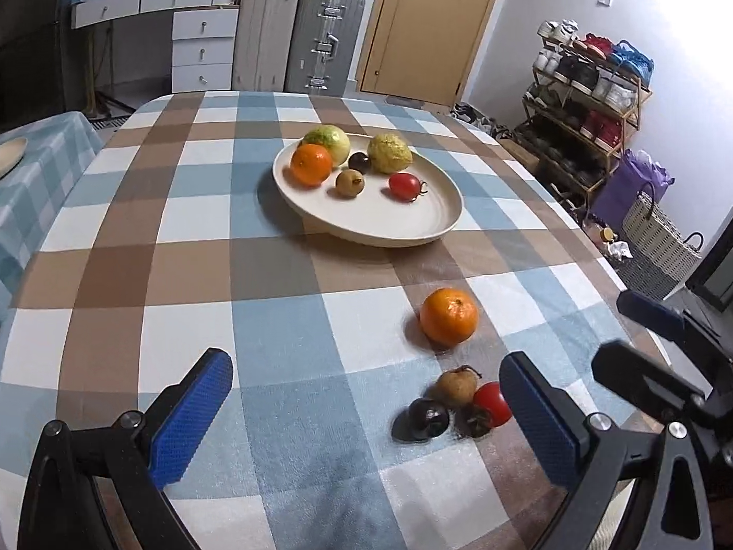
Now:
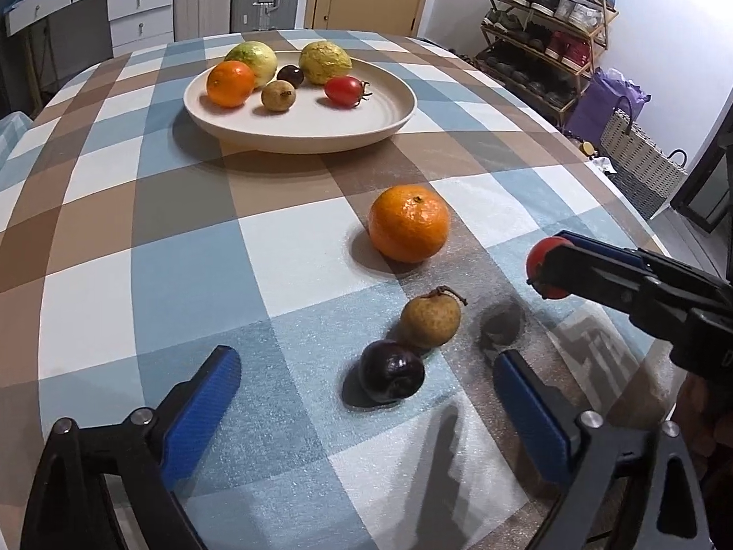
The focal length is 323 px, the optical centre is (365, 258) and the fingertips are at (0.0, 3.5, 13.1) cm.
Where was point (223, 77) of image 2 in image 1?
[307, 160]
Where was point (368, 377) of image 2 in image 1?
[412, 421]
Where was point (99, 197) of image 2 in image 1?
[194, 246]
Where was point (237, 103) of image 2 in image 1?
[315, 184]
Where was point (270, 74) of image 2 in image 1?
[343, 159]
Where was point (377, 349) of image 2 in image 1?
[419, 403]
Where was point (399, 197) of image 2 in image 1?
[446, 299]
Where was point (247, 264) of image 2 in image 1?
[329, 330]
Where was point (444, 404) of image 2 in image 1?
[459, 445]
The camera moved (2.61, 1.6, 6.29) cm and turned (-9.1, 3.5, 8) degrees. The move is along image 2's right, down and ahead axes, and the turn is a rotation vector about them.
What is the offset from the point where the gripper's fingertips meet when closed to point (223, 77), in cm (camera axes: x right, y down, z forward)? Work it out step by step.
Match in image 1: (307, 160)
Lens distortion: too large to triangulate
Estimated depth ≈ 21.2 cm
Right of the camera ≈ -11.5 cm
Down from the camera ≈ -14.6 cm
From the fingertips = (right, down, depth) - fingertips = (-11.5, -14.6, 21.2) - (0.0, 3.5, 13.1) = (-11.5, -18.1, 8.1) cm
Between the fingers? no
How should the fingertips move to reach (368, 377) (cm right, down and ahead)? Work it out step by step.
Match in image 1: (412, 421)
Lens distortion: too large to triangulate
Estimated depth ≈ 11.3 cm
Right of the camera ≈ 0.1 cm
Down from the camera ≈ 4.4 cm
From the fingertips = (right, down, depth) - fingertips = (0.1, 4.4, 11.3) - (0.0, 3.5, 13.1) = (0.1, 0.9, -1.8) cm
Between the fingers? yes
